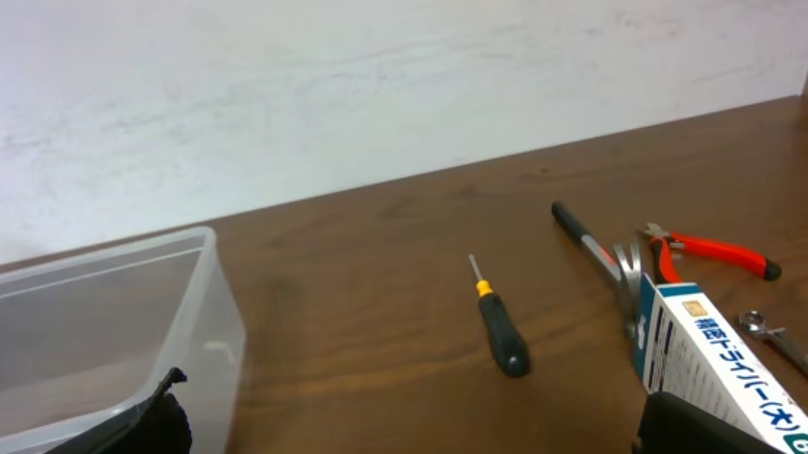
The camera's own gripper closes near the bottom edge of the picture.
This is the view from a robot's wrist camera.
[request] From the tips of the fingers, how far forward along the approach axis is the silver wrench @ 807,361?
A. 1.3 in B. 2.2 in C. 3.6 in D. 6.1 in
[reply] D.
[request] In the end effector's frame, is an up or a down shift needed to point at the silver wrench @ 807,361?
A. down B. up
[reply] A.
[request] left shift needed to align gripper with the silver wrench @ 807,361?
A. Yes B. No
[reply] B.
